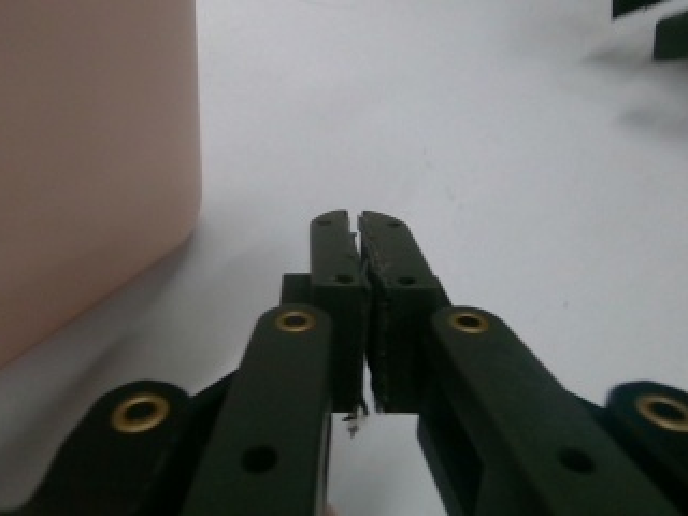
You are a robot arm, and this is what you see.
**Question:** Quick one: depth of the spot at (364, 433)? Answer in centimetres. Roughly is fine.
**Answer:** Around 14 cm

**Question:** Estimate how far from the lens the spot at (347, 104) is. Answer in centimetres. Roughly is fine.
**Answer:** Around 23 cm

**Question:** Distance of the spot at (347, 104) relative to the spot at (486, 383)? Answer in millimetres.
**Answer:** Around 189 mm

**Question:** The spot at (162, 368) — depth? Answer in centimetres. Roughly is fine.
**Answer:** Around 14 cm

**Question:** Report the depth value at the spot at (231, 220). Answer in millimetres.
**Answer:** Around 172 mm

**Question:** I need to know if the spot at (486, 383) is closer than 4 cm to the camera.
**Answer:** No

